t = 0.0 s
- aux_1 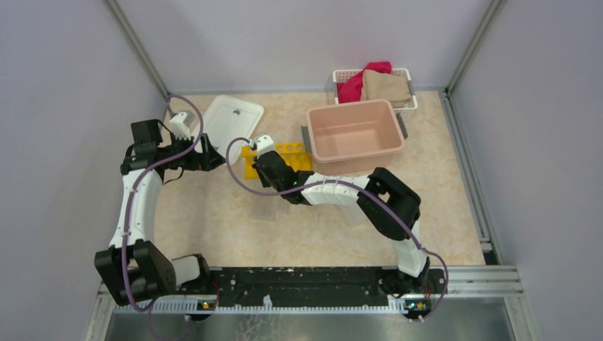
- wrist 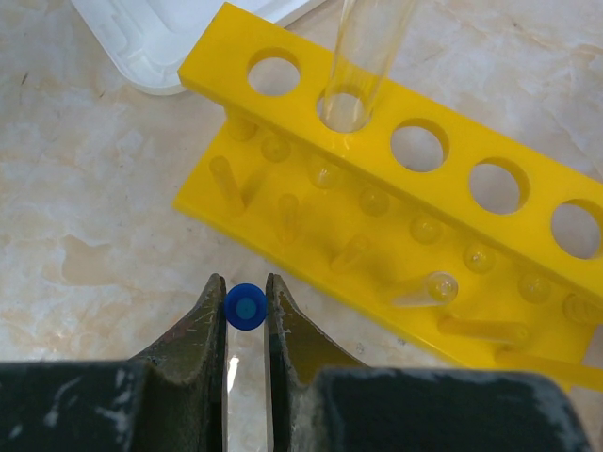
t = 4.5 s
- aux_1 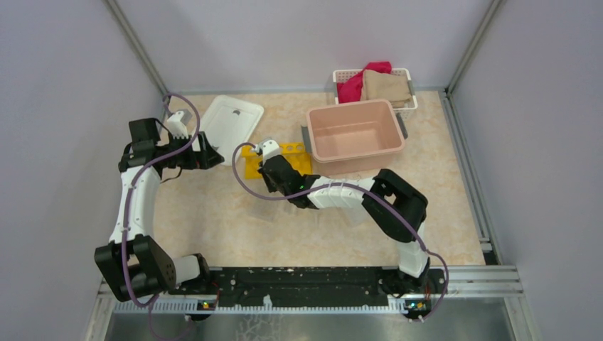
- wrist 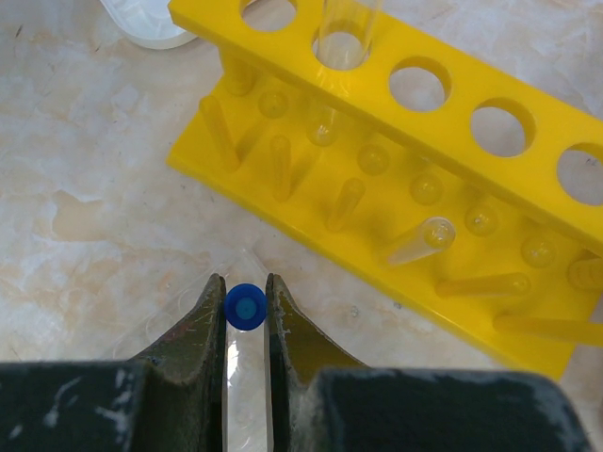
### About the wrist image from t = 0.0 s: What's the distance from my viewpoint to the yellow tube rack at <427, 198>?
15.4 centimetres

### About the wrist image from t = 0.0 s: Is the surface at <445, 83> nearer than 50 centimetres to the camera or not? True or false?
true

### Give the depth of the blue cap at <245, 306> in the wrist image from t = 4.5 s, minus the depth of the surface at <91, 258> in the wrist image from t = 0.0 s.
-11.5 centimetres

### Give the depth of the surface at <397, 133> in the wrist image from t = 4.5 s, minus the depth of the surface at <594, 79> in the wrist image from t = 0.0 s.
-12.3 centimetres

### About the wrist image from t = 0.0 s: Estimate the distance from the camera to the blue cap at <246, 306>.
11.6 centimetres

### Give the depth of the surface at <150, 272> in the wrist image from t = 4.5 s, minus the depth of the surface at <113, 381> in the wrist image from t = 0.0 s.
18.8 centimetres

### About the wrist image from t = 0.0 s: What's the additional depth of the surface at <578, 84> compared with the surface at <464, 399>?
23.6 centimetres

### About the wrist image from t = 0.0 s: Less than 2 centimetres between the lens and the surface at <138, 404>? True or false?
false

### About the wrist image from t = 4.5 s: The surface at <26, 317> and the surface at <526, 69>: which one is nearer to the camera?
the surface at <26, 317>

